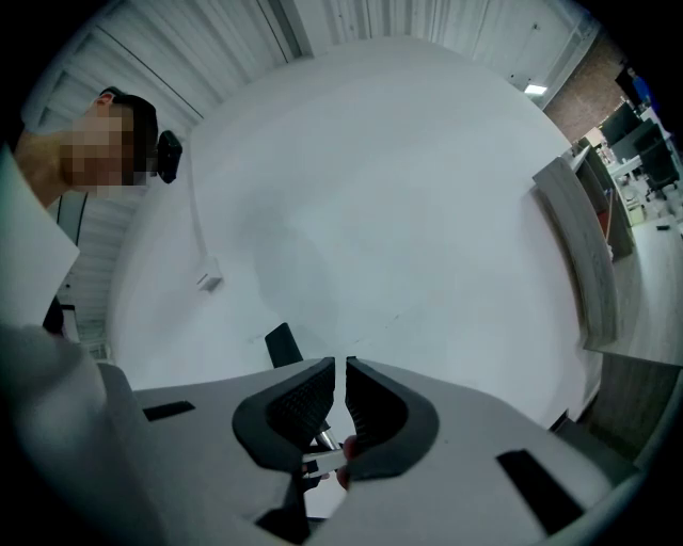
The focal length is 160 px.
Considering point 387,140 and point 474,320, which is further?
point 387,140

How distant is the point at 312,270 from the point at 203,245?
0.463 m

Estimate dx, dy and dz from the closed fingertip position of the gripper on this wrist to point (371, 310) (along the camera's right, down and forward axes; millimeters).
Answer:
(77, 30, 261)

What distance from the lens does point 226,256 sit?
46.0 centimetres

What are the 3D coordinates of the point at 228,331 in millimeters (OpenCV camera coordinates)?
(-355, 175, 431)

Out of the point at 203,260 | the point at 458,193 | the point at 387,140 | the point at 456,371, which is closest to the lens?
the point at 456,371

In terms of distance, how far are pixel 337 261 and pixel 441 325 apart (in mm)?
293

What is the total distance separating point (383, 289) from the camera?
14.48 inches

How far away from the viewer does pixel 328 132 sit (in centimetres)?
45.2

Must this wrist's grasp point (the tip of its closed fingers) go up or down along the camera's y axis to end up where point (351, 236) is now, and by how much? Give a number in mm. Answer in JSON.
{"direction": "up", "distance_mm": 152}

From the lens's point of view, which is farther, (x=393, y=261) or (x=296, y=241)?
(x=296, y=241)

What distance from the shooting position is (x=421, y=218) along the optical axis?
0.370 metres

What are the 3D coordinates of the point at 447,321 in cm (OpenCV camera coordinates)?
(24.9, 10.9, 33.3)

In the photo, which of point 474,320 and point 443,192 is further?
point 443,192

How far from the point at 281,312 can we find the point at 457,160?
68.6cm

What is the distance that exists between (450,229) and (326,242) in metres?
0.322

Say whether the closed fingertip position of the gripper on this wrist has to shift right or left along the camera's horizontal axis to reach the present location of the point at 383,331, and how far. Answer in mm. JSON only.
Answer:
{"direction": "right", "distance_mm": 104}

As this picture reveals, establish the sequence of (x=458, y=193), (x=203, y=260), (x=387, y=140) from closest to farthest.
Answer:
1. (x=458, y=193)
2. (x=387, y=140)
3. (x=203, y=260)

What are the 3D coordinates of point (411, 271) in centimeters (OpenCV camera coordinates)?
(16.3, -1.0, 36.1)

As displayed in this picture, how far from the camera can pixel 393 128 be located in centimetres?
41.4

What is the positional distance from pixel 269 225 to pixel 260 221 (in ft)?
0.128

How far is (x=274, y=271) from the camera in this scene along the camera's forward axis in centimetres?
42.1

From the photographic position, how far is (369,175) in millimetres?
406

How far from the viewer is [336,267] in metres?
0.393

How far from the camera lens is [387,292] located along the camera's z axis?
0.366 metres

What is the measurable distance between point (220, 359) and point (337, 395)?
405mm

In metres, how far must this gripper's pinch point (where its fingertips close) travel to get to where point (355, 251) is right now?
0.307
